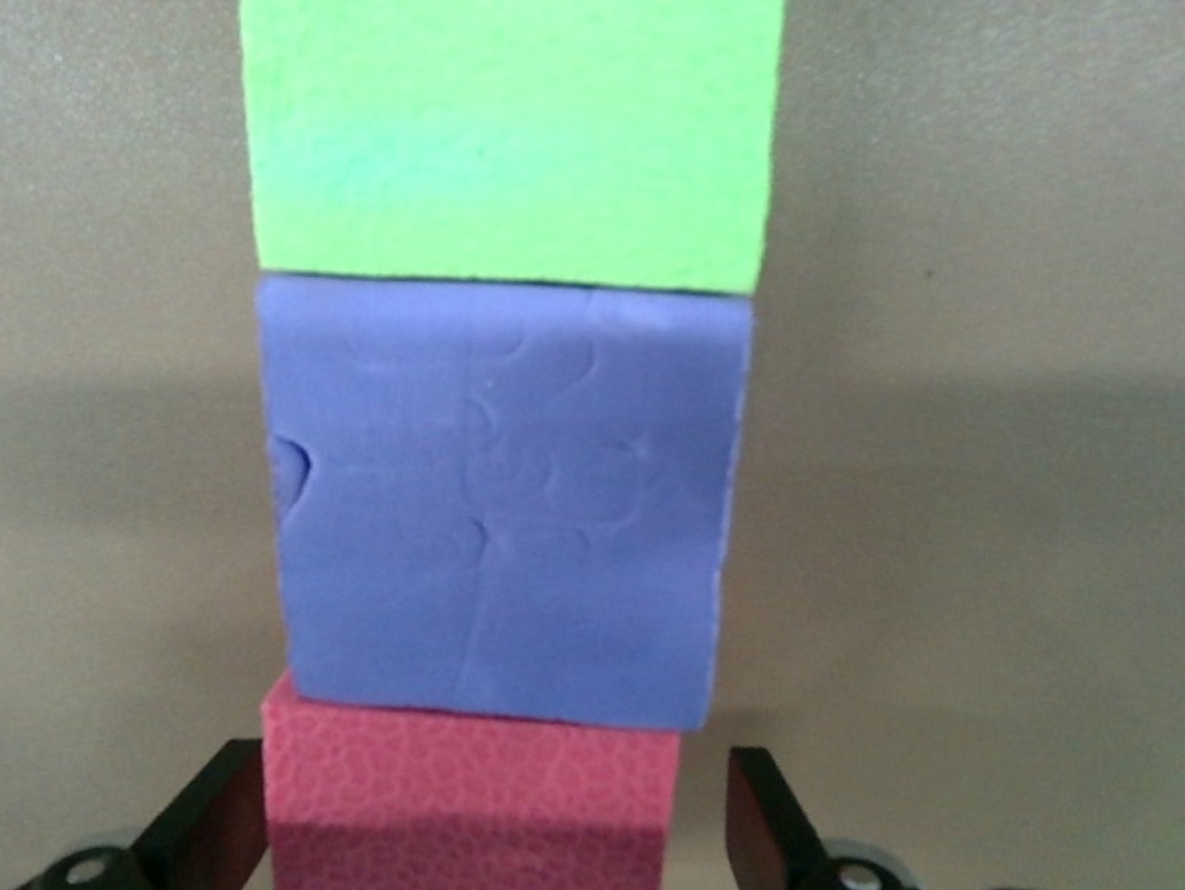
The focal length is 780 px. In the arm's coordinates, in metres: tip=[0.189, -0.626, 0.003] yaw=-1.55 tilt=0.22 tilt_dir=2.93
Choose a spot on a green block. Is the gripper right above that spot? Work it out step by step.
Green block: pixel (579, 141)
Where the gripper would land: (499, 785)
Offset right in the image ≈ 0.018 m
Offset up in the image ≈ 0.120 m
Image right, in the arm's axes = (cos(yaw), sin(yaw)) = (cos(-1.55), sin(-1.55)) = (0.021, -1.000)
Image up, in the arm's axes = (-sin(yaw), cos(yaw)) = (1.000, 0.021)
Move = offset right · image right + offset up · image up = 0.018 · (0.021, -1.000) + 0.120 · (1.000, 0.021) = (0.120, -0.015) m
New position = tip + move = (0.189, -0.626) + (0.120, -0.015) = (0.309, -0.641) m
Distance to move = √(0.120² + (-0.015)²) = 0.121 m
Lined up (within 0.02 m)? 0.121 ≥ 0.02, so no
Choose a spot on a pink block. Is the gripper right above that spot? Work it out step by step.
Pink block: pixel (436, 838)
Where the gripper would land: (499, 785)
Offset right in the image ≈ -0.005 m
Offset up in the image ≈ 0.021 m, after correcting for the viewing angle (in raw pixels, the point is below the landing spot)
Image right, in the arm's axes = (cos(yaw), sin(yaw)) = (cos(-1.55), sin(-1.55)) = (0.021, -1.000)
Image up, in the arm's axes = (-sin(yaw), cos(yaw)) = (1.000, 0.021)
Move = offset right · image right + offset up · image up = -0.005 · (0.021, -1.000) + 0.021 · (1.000, 0.021) = (0.021, 0.005) m
New position = tip + move = (0.189, -0.626) + (0.021, 0.005) = (0.210, -0.621) m
Distance to move = √(0.021² + 0.005²) = 0.022 m
Lined up (within 0.02 m)? 0.022 ≥ 0.02, so no
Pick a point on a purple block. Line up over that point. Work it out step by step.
Purple block: pixel (505, 457)
Where the gripper would land: (499, 785)
Offset right in the image ≈ 0.009 m
Offset up in the image ≈ 0.083 m
Image right, in the arm's axes = (cos(yaw), sin(yaw)) = (cos(-1.55), sin(-1.55)) = (0.021, -1.000)
Image up, in the arm's axes = (-sin(yaw), cos(yaw)) = (1.000, 0.021)
Move = offset right · image right + offset up · image up = 0.009 · (0.021, -1.000) + 0.083 · (1.000, 0.021) = (0.083, -0.007) m
New position = tip + move = (0.189, -0.626) + (0.083, -0.007) = (0.272, -0.633) m
Distance to move = √(0.083² + (-0.007)²) = 0.083 m
Lined up before moving (within 0.02 m)? 0.083 ≥ 0.02, so no
